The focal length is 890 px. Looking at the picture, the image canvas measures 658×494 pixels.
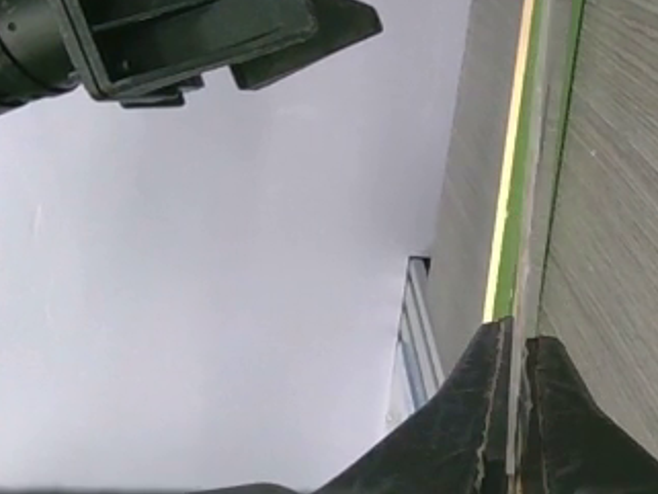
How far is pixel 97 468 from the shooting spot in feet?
2.695

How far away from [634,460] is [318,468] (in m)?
0.773

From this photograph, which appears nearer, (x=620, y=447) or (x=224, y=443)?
(x=620, y=447)

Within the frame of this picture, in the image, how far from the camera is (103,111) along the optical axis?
2.237 feet

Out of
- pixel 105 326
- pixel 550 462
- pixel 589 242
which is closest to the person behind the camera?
pixel 550 462

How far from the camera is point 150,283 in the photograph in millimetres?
746

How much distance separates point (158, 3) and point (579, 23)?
0.162 meters

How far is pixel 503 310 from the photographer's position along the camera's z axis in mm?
403

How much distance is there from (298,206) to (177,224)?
0.300ft

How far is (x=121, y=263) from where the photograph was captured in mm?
736

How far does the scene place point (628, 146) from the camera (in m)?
0.295

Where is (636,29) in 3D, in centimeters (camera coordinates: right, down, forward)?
(10.6, -7.6, 29.5)

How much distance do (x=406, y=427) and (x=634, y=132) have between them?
22.0cm

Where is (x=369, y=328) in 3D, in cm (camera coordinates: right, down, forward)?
(3.8, 7.0, 77.4)

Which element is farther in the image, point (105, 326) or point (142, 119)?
point (105, 326)

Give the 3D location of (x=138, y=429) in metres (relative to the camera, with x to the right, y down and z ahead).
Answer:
(-0.155, 0.155, 0.806)

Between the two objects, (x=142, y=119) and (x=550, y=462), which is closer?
(x=550, y=462)

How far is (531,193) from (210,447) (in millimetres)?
505

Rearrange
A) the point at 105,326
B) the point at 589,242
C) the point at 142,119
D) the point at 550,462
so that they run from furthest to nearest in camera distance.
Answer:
the point at 105,326 → the point at 142,119 → the point at 589,242 → the point at 550,462

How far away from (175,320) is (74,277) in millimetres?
81

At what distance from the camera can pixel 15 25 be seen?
395 millimetres

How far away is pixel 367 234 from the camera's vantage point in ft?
2.399

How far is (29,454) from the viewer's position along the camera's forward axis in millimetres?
812
